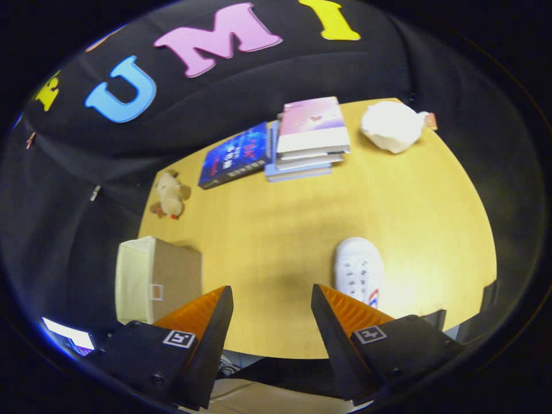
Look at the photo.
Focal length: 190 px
farther from lens, the white shoe at <357, 270> or the counter at <278, 241>: the counter
nearest to cam (the storage box at <157, 279>|the surface at <393, 100>): the storage box at <157, 279>
the surface at <302, 249> z distance from camera: 38.0 centimeters
the surface at <412, 167> distance from lens: 35.9 centimeters
viewer distance to the surface at <360, 100>: 57.6 centimeters
